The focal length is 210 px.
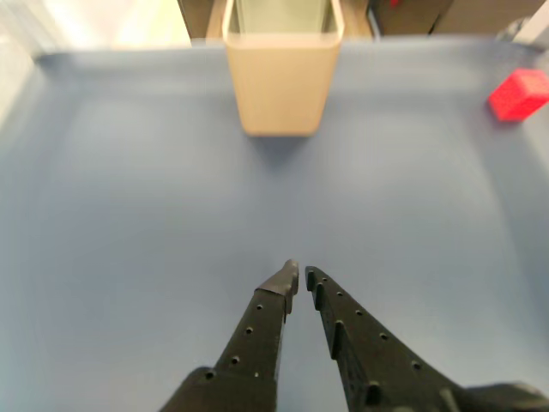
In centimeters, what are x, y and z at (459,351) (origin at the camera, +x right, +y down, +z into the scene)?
(17.2, 13.1, 18.8)

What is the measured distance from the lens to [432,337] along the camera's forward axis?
0.630 feet

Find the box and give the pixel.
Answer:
(281,81)

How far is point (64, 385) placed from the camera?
7.45 inches

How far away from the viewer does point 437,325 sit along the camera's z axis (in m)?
0.195

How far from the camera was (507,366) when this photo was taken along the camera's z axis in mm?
182

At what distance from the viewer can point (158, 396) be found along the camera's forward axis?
0.606 ft

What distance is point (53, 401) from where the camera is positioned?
0.185 meters

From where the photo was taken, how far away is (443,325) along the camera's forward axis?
19.5 cm

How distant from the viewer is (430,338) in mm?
192

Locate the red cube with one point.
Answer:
[518,93]
